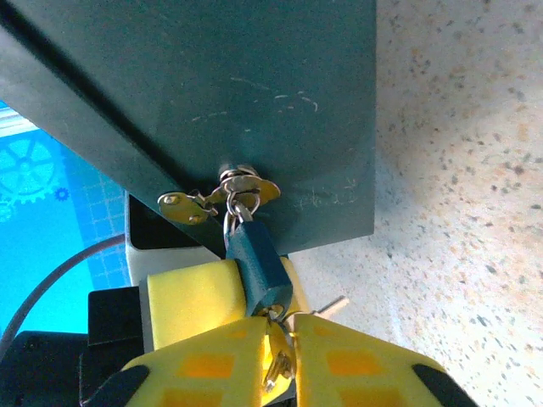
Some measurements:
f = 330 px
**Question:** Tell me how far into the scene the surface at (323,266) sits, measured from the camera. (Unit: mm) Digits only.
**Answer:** 383

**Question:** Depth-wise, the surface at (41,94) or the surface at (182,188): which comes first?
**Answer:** surface at (41,94)

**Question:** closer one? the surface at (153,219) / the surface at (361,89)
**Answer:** surface at (361,89)

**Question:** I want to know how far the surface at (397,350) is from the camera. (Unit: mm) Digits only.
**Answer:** 68

